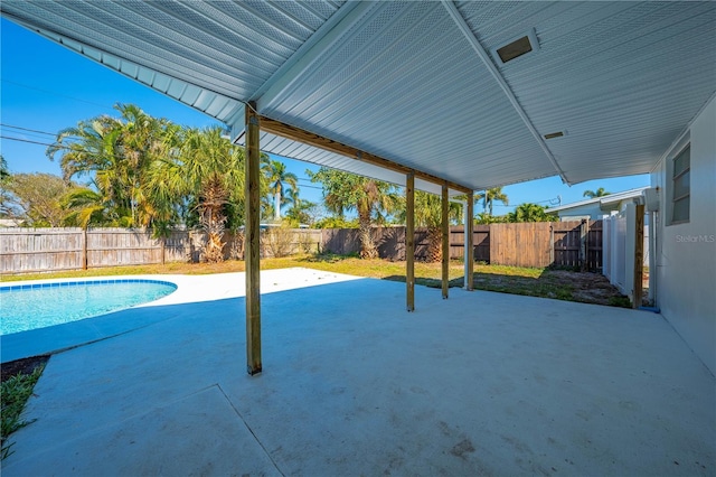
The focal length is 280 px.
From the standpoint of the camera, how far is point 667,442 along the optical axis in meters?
1.63

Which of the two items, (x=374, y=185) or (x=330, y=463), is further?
(x=374, y=185)

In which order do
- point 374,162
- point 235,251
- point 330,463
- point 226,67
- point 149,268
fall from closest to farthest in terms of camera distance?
point 330,463, point 226,67, point 374,162, point 149,268, point 235,251

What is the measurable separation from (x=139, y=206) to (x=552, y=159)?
516 inches

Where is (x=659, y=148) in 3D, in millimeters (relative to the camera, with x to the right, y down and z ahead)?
(4093, -1223, 3807)

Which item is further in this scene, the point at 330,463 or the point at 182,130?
the point at 182,130

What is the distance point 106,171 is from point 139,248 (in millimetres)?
3319

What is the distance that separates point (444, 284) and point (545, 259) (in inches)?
240

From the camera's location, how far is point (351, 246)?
47.1ft

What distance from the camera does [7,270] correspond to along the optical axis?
858cm

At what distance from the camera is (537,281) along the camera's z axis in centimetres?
711

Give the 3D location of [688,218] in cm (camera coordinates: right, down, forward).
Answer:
(390, -23, 331)

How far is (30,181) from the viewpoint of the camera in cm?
1508

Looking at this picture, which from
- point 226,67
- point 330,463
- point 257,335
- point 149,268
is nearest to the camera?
point 330,463

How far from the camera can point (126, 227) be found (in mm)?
10430

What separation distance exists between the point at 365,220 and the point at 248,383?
10416 mm

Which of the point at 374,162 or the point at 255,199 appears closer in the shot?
the point at 255,199

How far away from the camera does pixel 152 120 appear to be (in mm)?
11828

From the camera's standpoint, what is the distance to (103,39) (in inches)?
66.7

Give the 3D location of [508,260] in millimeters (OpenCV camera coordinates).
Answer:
(5383, 780, 10031)

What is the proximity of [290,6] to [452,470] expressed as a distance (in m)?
2.56

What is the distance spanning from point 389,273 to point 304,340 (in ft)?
19.6

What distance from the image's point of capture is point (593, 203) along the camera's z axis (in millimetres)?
11508
